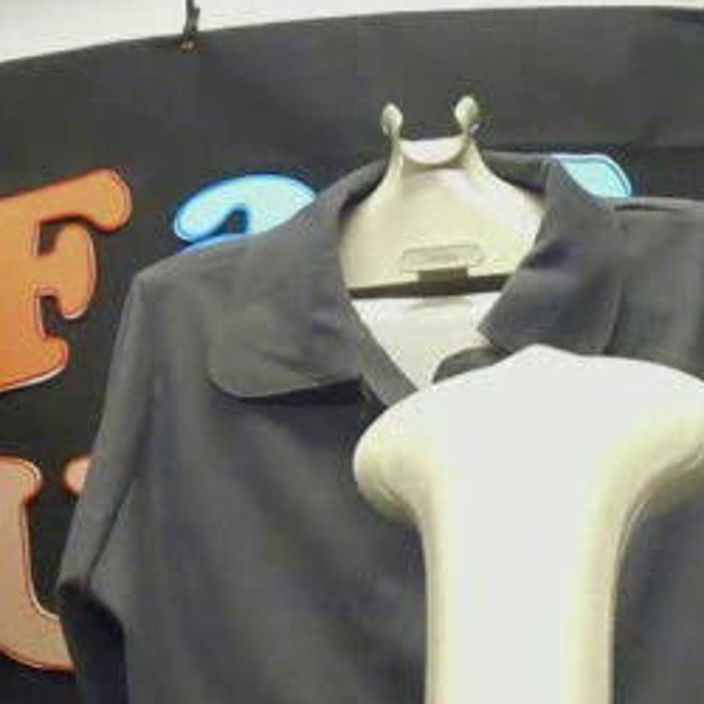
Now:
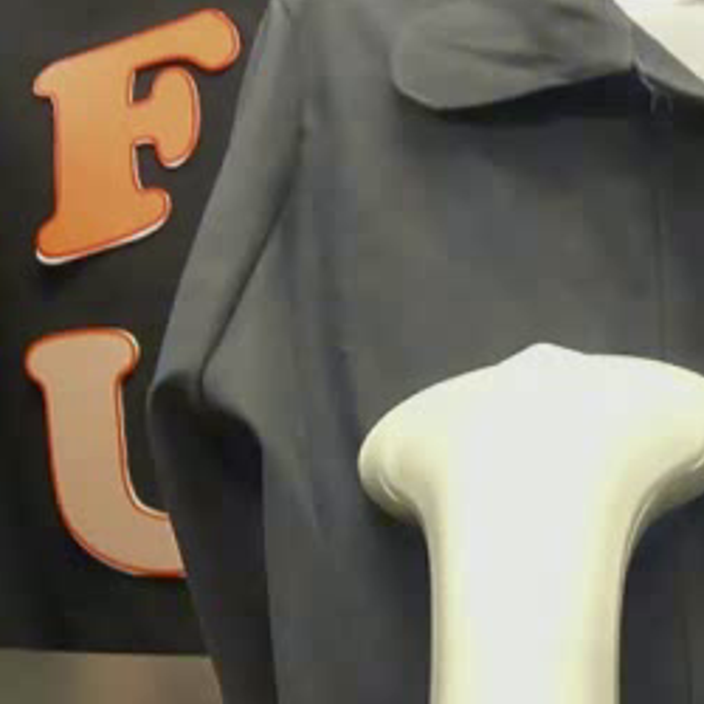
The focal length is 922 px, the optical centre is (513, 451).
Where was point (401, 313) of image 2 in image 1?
[213, 537]
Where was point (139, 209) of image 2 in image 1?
[41, 355]
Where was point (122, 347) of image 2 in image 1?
[27, 476]
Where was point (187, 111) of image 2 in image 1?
[84, 267]
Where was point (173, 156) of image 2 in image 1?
[71, 308]
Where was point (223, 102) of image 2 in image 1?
[114, 257]
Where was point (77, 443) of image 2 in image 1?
out of view
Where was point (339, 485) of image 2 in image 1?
[174, 645]
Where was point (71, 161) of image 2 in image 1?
out of view
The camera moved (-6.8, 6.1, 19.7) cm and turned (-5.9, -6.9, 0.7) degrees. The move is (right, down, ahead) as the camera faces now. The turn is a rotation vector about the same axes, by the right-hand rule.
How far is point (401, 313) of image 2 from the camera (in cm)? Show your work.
Same point in image 1: (213, 537)
Lens distortion: too large to triangulate
Depth by eye ≈ 32.4 cm
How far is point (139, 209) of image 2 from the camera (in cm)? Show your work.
Same point in image 1: (41, 355)
Lens distortion: too large to triangulate
Depth by eye ≈ 105.1 cm
